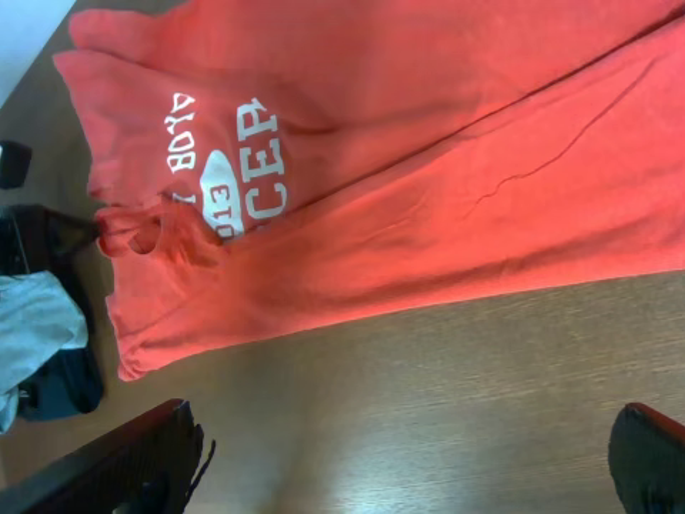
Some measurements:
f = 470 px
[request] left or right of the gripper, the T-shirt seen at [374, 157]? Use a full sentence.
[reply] To center on the T-shirt seen at [374, 157], the arm must translate left.
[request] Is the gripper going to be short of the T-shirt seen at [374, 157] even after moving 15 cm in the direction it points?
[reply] yes
